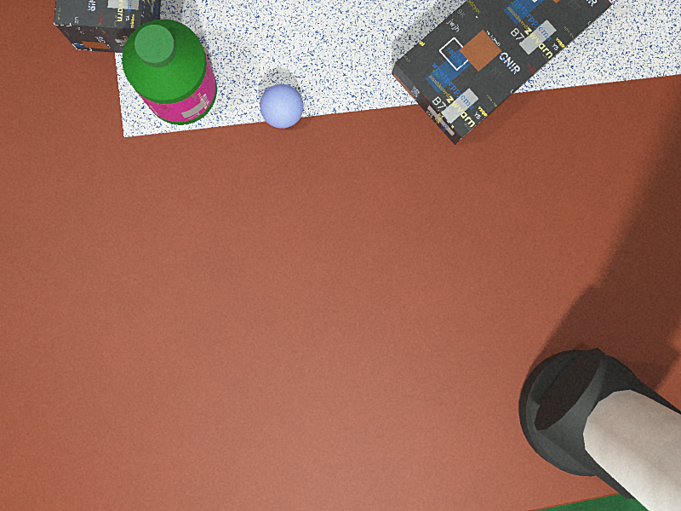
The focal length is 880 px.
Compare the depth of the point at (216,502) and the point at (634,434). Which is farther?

point at (216,502)

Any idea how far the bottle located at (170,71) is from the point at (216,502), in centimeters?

38.4

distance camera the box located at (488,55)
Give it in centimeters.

79.3

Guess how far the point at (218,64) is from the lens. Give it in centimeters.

82.3

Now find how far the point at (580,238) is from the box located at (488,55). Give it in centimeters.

19.1

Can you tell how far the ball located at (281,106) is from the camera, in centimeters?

78.3

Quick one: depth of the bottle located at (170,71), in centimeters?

70.0

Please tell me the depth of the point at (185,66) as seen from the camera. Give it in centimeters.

70.7

